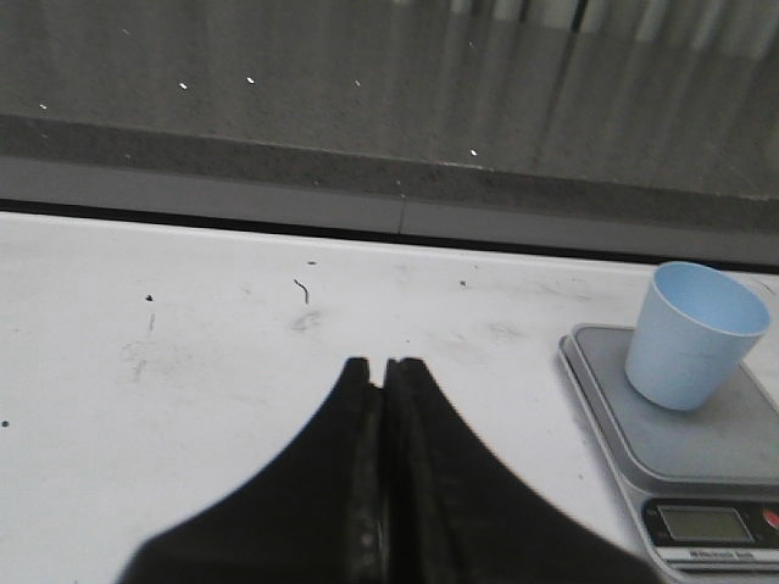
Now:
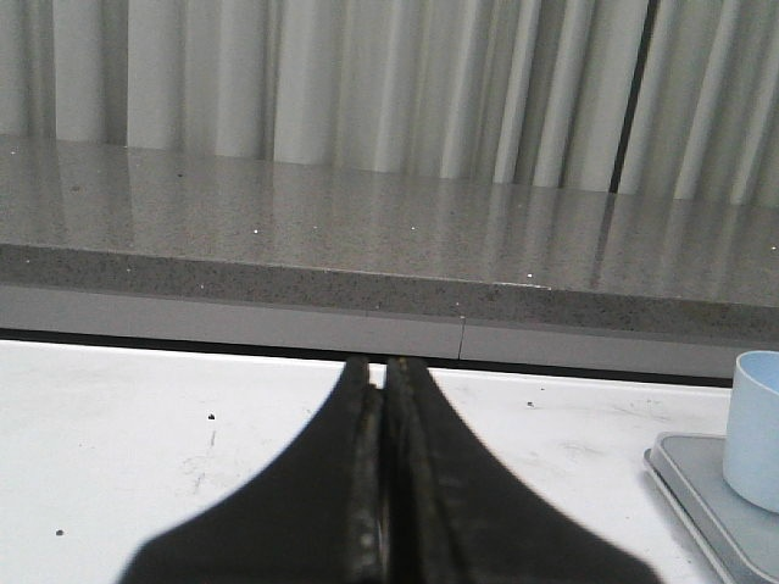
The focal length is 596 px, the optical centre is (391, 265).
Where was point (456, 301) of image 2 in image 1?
[397, 180]
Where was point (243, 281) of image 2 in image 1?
[171, 152]
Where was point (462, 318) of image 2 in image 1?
[403, 196]
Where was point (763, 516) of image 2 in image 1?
[652, 409]
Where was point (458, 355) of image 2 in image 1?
[398, 230]
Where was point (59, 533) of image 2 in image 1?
[4, 424]
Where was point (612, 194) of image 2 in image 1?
[573, 33]
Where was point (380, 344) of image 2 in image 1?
[320, 217]
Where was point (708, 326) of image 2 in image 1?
[639, 208]
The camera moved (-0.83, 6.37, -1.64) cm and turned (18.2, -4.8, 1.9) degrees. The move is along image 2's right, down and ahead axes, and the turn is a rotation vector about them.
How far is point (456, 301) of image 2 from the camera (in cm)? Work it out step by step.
Same point in image 1: (397, 180)
Lens distortion: small
Without the rotation = (397, 180) rotated by (-18.2, 4.8, -1.9) degrees = (448, 370)
Parallax in y = 370 - 301 = 69 px
Pixels from centre = 370 - 265 = 105 px
Depth = (focal length · move down - pixels from centre · move ahead) / parallax = (596 · 6.37 - 105 · (-1.64)) / 69 = (3796.52 - (-172.2)) / 69 = 3968.72 / 69 = 57.5 cm
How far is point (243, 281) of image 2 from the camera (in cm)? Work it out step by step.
Same point in image 1: (171, 152)
Lens distortion: small
Without the rotation = (171, 152) rotated by (-18.2, 4.8, -1.9) degrees = (227, 350)
Parallax in y = 350 - 281 = 69 px
Pixels from centre = 350 - 265 = 85 px
Depth = (focal length · move down - pixels from centre · move ahead) / parallax = (596 · 6.37 - 85 · (-1.64)) / 69 = (3796.52 - (-139.4)) / 69 = 3935.92 / 69 = 57.0 cm
